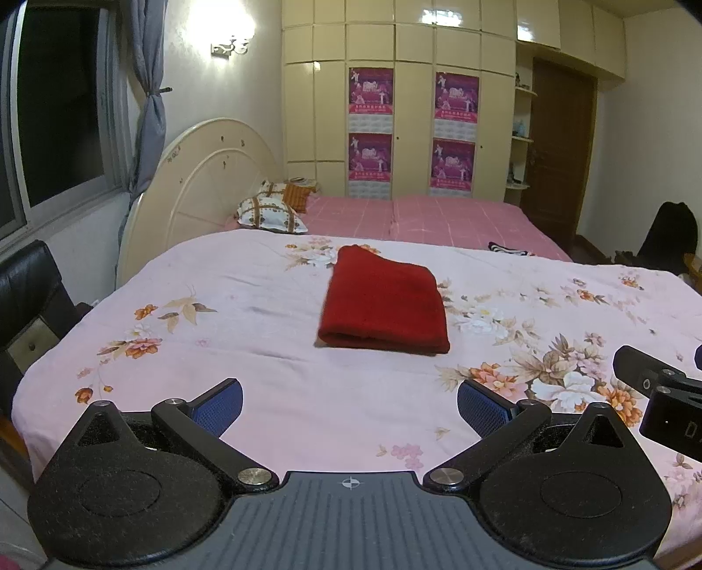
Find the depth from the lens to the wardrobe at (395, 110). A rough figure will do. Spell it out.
Two hundred fifty-five centimetres.

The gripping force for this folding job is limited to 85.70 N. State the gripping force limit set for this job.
The gripping force limit is 85.70 N.

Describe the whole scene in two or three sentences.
A black gripper faces a surface covered with a pale floral cloth, on which a folded red cloth lies. Behind it is a pink bed area with a rounded cream headboard and some patterned pillows. Cream cabinets with purple-pink posters, a dark window on the left and a brown door on the right surround the room.

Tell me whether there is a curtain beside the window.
Yes, a grey-blue curtain hangs beside the window.

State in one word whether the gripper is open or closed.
Open

